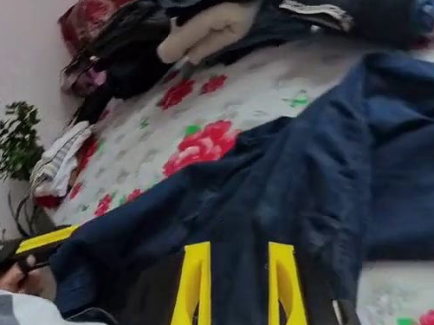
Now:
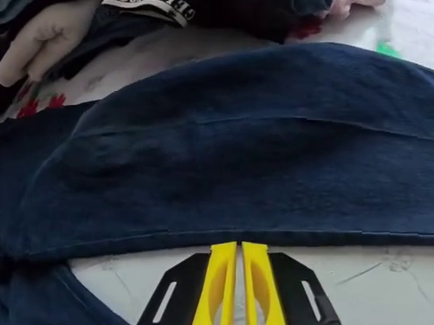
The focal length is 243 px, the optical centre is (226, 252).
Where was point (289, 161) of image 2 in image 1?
[425, 114]
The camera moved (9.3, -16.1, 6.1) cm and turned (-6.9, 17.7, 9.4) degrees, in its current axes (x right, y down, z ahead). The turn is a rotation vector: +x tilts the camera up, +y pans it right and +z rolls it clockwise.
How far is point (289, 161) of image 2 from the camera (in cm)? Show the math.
Match in image 1: (425, 114)
Lens distortion: too large to triangulate
Depth ≈ 19.4 cm
